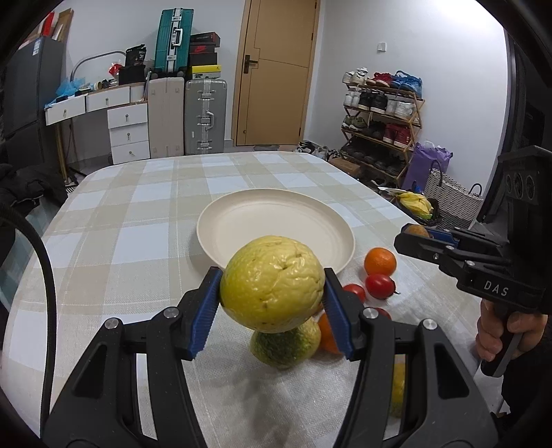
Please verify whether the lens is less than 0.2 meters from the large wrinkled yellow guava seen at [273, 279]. Yes
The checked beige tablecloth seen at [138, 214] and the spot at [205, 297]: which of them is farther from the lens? The checked beige tablecloth seen at [138, 214]
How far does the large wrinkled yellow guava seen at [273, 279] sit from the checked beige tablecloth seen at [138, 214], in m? 0.297 meters
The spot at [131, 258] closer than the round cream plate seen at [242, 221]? Yes
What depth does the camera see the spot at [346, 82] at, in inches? 68.4 inches
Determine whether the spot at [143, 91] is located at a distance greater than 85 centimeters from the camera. Yes
